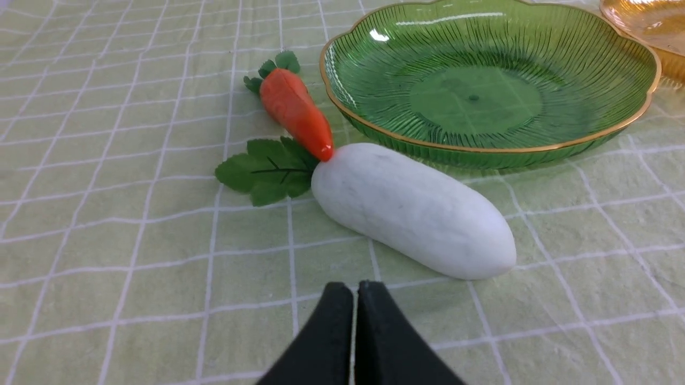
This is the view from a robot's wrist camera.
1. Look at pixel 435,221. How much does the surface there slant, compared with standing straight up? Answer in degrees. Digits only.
54
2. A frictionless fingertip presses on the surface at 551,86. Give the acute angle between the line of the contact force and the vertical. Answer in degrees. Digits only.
7
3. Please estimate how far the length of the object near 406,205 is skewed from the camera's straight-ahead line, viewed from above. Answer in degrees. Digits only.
48
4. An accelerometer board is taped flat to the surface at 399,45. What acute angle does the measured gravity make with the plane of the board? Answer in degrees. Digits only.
38
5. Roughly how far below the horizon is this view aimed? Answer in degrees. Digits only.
42
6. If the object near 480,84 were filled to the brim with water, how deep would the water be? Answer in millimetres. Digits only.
37
